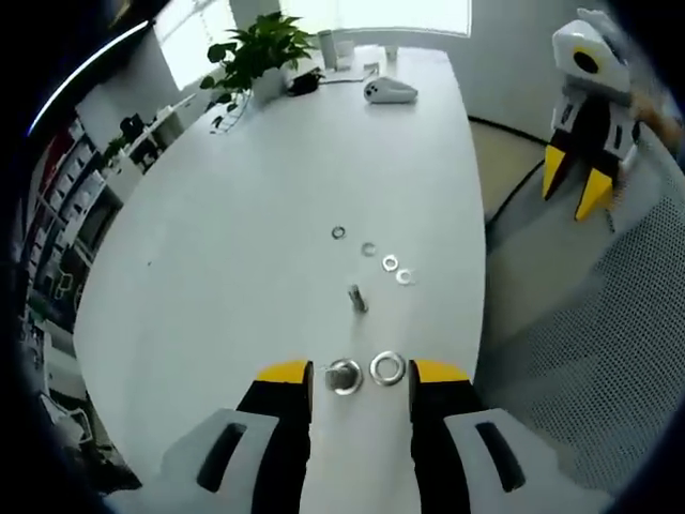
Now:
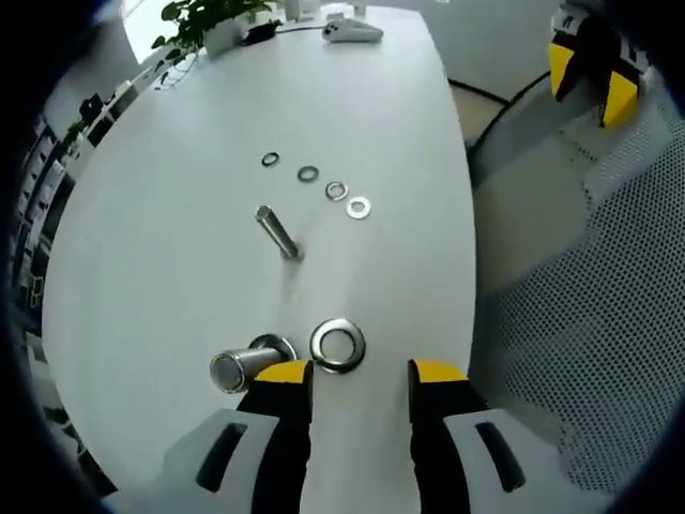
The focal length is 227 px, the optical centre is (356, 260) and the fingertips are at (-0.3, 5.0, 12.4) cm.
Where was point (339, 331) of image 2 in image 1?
[389, 359]
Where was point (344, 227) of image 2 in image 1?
[395, 291]
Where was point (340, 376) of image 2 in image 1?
[385, 388]
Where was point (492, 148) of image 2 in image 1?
[507, 219]
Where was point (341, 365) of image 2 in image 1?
[388, 381]
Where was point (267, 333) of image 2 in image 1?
[342, 357]
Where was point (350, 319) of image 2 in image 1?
[396, 352]
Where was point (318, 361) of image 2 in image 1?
[373, 377]
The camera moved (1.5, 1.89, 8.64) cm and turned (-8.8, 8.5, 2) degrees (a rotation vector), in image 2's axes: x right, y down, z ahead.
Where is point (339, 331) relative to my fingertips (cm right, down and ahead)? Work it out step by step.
In image 1: (389, 359)
Lens distortion: too large to triangulate
Depth by eye ~ 14.6 cm
Right of the camera ~ -1.1 cm
Down from the camera ~ 4.8 cm
Offset = (right, down, depth) - fingertips = (-1.1, 4.8, 14.6) - (-0.3, 5.0, 12.4) = (-0.8, -0.2, 2.2) cm
Between the fingers? no
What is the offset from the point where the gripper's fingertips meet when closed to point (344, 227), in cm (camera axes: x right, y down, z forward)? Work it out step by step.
In image 1: (395, 291)
Lens distortion: small
Without the rotation = (395, 291) rotated by (8.8, -8.5, -2) degrees = (361, 255)
Disparity in y = 255 - 227 = 28 px
Pixels from centre = 255 - 260 = -5 px
Depth = (focal length * move down - pixels from centre * move ahead) / disparity = (227 * 1.89 - (-5) * 8.64) / 28 = (429.03 - (-43.2)) / 28 = 472.23 / 28 = 16.9 cm
Right of the camera = (x - centre x) * depth / focal length = (344 - 356) * 16.9 / 227 = -0.9 cm
Down from the camera = (y - centre y) * depth / focal length = (227 - 260) * 16.9 / 227 = -2.5 cm
Offset = (right, down, depth) - fingertips = (-0.9, -2.5, 16.9) - (-0.3, 5.0, 12.4) = (-0.6, -7.5, 4.5) cm
Between the fingers? no
